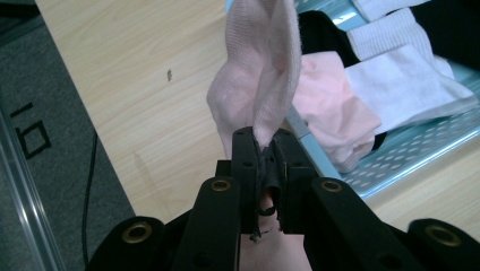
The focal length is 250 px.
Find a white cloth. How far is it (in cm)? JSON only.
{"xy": [409, 94], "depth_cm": 25.7}
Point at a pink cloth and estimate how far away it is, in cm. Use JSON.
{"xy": [341, 120], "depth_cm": 25.0}
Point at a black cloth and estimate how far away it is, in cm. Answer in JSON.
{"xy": [447, 18], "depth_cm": 26.8}
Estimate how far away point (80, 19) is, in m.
0.321
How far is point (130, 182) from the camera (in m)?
0.286
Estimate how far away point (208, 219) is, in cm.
5.9
